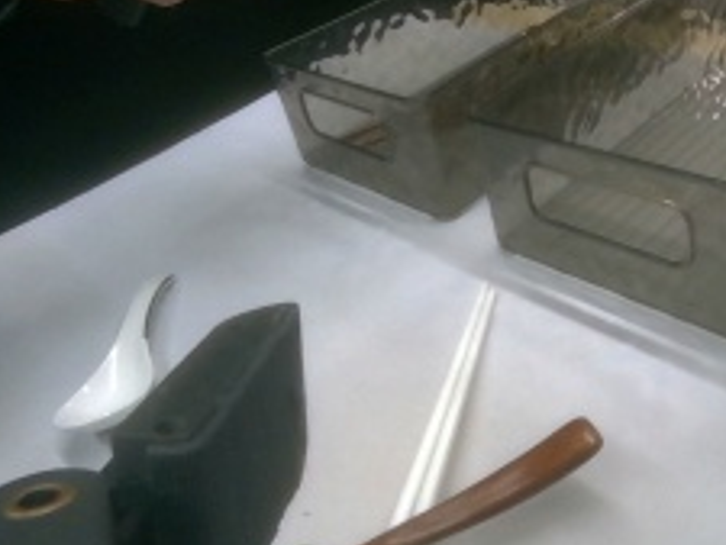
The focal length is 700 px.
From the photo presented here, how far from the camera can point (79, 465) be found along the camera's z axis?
329 millimetres

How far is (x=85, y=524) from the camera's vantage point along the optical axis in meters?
0.063

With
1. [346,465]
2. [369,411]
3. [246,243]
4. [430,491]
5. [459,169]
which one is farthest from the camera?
[246,243]

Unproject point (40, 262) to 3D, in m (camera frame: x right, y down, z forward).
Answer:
(-0.208, -0.006, 0.492)

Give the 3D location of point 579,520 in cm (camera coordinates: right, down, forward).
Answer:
(7.5, 8.6, 23.3)

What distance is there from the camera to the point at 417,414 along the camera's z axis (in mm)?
294

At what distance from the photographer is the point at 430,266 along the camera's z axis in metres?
0.372

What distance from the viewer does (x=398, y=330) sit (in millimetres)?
338

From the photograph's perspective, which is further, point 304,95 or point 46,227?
point 46,227

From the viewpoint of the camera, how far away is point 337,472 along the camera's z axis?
0.928 feet

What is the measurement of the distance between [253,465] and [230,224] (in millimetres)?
395

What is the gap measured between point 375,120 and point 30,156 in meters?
0.565

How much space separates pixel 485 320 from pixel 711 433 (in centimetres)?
11.5

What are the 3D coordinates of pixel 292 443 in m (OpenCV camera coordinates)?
(-0.009, 0.022, 0.093)

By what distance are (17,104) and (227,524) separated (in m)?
0.831

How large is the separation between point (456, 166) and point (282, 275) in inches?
4.52

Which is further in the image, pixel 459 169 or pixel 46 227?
pixel 46 227

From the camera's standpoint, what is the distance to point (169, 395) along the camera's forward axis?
7.7cm

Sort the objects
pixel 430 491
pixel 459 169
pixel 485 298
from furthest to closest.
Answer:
pixel 459 169
pixel 485 298
pixel 430 491

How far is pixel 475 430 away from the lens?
27.8 centimetres

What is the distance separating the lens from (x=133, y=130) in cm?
81.3

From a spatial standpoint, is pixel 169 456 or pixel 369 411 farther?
pixel 369 411

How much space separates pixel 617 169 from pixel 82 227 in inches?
15.19
